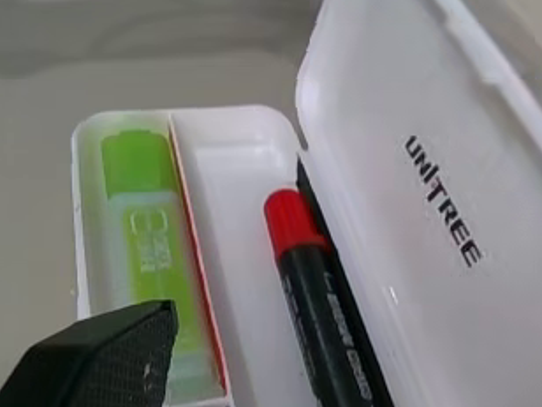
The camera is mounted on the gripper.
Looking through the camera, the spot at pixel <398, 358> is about 207 millimetres away.
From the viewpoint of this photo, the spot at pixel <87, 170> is 264 millimetres away.
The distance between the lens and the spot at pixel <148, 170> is 264 millimetres.
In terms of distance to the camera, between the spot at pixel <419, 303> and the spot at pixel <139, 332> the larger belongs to the spot at pixel <419, 303>.
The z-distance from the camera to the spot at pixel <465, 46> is 191 millimetres.
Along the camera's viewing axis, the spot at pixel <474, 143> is 187 millimetres out.
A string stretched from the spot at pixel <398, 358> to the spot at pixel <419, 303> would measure 18 millimetres.
